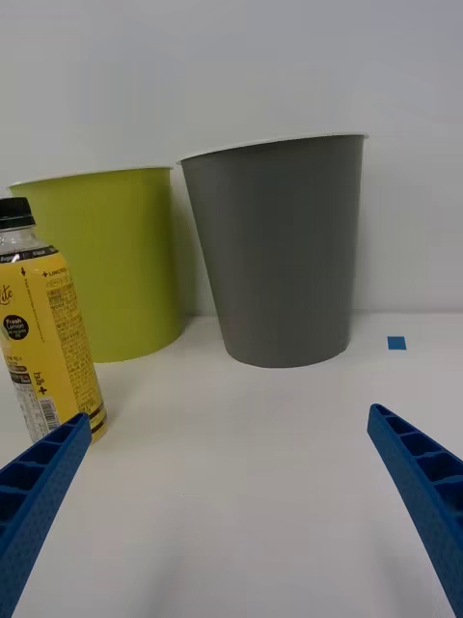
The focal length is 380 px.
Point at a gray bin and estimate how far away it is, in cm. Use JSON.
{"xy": [279, 243], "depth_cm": 36.3}
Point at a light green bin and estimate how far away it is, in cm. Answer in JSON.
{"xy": [118, 243], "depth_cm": 43.9}
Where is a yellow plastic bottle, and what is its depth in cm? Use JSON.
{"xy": [43, 342], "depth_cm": 28.4}
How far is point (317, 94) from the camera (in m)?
0.461
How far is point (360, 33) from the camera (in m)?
0.428
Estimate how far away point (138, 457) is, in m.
0.303
